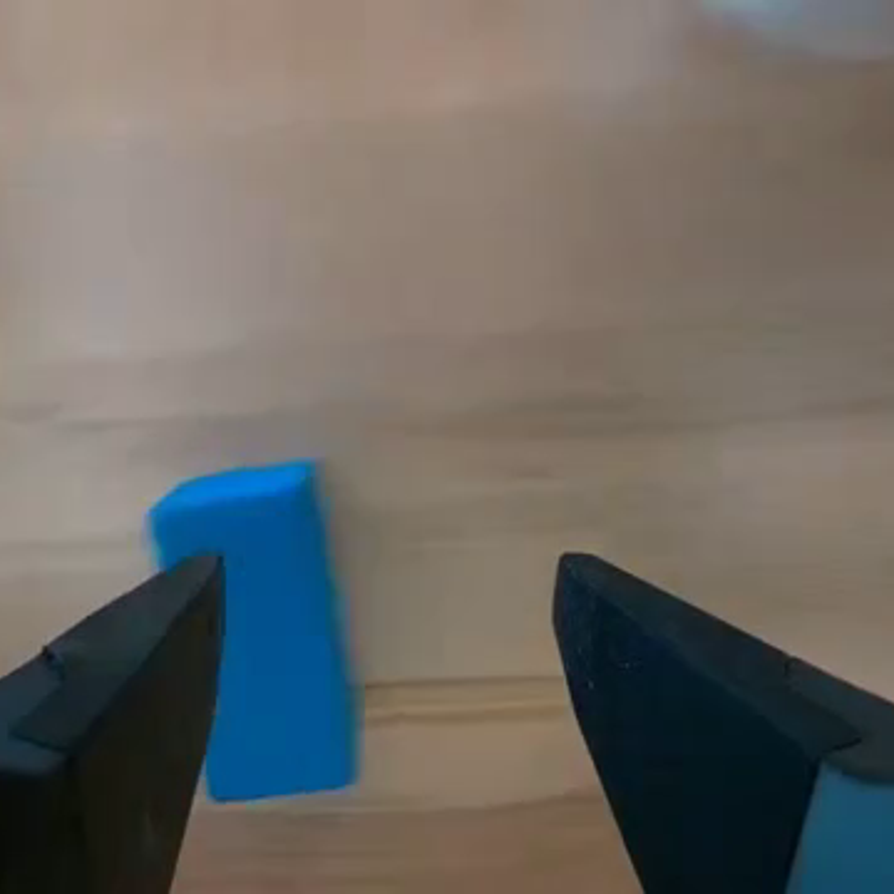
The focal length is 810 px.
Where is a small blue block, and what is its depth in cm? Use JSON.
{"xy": [244, 512], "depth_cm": 16.3}
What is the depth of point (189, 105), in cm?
16.6
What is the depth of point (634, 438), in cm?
17.1
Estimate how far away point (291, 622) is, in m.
0.164
